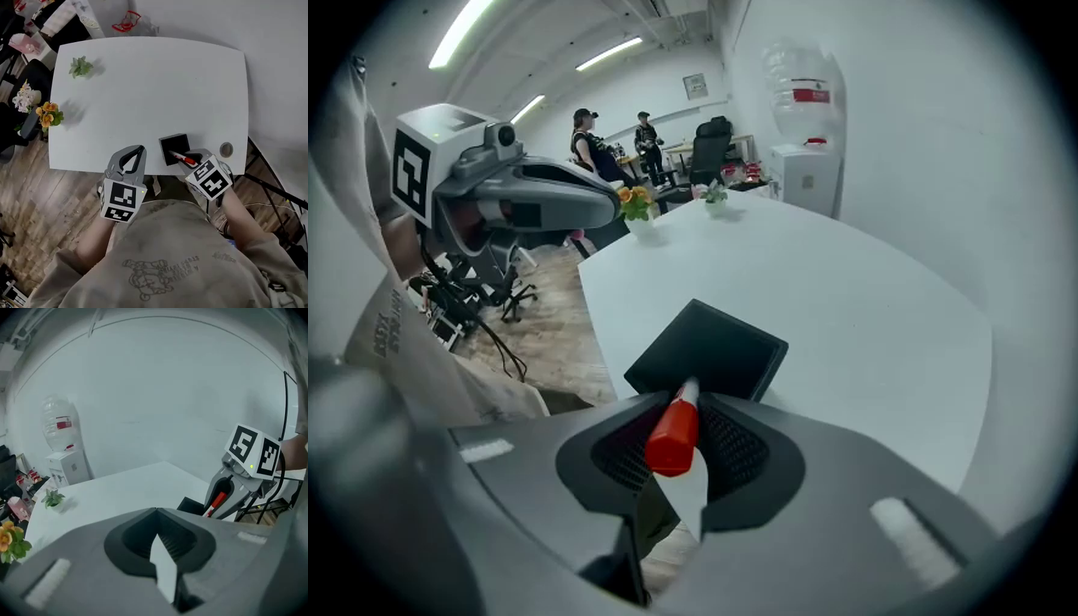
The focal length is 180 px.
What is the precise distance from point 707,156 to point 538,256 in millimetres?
3673

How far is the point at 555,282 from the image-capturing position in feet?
7.094

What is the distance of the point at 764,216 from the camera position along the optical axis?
44.9 cm

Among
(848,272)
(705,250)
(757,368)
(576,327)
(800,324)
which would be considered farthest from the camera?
(576,327)

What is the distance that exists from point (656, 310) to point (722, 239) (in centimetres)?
23.3

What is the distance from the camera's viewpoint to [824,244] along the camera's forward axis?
0.335 meters

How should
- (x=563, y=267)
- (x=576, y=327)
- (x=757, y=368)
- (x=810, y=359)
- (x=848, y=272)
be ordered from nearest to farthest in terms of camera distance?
(x=757, y=368), (x=810, y=359), (x=848, y=272), (x=576, y=327), (x=563, y=267)

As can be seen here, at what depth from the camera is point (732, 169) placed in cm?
161.1

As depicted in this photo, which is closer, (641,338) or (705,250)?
(641,338)

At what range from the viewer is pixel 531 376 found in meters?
1.296

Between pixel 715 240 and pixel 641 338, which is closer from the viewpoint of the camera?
pixel 641 338

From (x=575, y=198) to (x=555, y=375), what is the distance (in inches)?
66.62

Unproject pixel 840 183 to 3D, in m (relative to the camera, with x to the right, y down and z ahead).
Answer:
(0.689, -0.574, 0.625)

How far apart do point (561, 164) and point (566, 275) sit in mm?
2596

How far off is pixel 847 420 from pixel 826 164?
0.962m

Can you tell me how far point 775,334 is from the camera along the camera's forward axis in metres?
0.244

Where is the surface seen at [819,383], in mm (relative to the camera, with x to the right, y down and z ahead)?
(153, 92, 191)

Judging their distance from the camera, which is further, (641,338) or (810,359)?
(641,338)

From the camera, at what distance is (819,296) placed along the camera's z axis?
264 mm

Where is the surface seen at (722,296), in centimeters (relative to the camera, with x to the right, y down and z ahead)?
(4.9, -1.8, 30.7)

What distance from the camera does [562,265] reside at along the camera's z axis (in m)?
2.404

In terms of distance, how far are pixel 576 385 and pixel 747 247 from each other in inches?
57.07

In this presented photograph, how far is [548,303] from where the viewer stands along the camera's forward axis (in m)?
1.884
